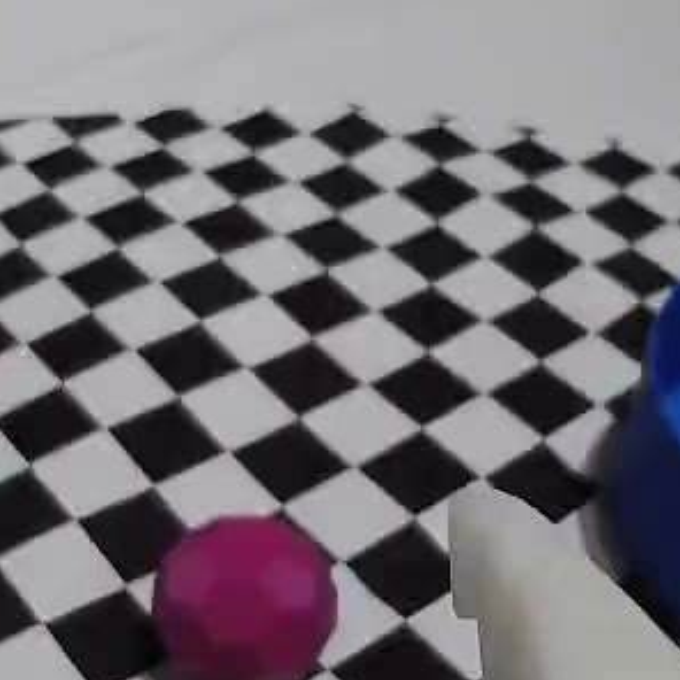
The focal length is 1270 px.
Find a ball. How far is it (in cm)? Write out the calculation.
Position in the image: (244, 603)
Edges: (152, 608), (336, 608)
Apparent size = 336 - 152 = 184 px
Actual size ~ 3.3 cm
Distance = focal length * actual size / apparent size = 1270 * 3.3 / 184 = 22.8 cm
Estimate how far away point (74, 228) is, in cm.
34.9
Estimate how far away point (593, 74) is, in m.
0.443
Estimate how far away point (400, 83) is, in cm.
42.6
